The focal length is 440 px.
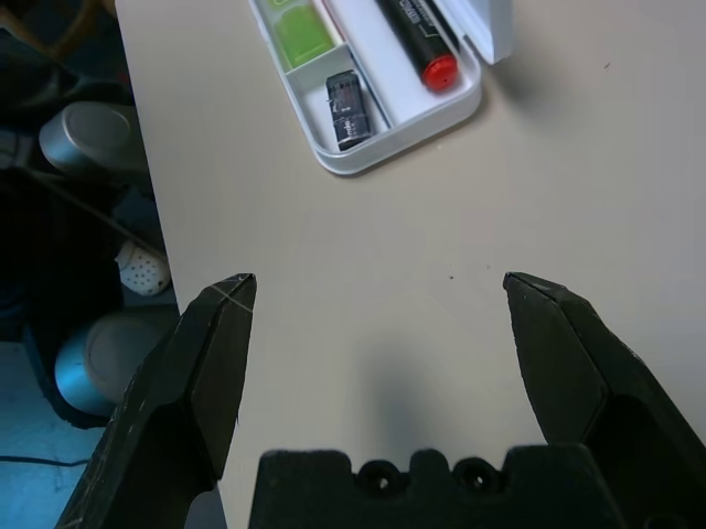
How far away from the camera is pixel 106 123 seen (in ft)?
1.458

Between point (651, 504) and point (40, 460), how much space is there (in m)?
1.387

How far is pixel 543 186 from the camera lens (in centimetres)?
18.8

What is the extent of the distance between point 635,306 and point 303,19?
0.698 feet

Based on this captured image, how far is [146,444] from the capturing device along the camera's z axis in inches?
2.87

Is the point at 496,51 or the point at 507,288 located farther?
the point at 496,51

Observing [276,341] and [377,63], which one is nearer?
[276,341]

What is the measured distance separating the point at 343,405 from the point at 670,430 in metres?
0.129

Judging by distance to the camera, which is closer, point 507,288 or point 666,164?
point 507,288

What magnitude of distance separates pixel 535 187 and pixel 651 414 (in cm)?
13.6

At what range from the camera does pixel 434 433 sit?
16.9 centimetres

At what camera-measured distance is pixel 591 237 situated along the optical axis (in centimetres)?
17.7

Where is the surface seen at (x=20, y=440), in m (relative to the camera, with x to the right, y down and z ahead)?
(-0.848, 0.461, 1.120)

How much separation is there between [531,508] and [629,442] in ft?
0.106

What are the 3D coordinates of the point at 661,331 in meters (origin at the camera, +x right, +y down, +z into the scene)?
(0.117, 0.025, 0.160)

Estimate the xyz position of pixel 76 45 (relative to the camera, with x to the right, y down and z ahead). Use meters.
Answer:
(-0.798, -0.644, 1.274)

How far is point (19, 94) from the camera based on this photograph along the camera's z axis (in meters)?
0.803

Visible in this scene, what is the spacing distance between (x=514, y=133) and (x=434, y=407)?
127 mm

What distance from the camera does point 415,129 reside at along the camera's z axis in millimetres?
203

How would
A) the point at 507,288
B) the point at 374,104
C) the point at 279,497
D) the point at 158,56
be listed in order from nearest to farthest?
the point at 279,497
the point at 507,288
the point at 374,104
the point at 158,56

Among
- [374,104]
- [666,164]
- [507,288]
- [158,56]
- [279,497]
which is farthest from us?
[158,56]

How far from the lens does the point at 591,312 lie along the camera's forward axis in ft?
0.302

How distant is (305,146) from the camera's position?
0.740ft
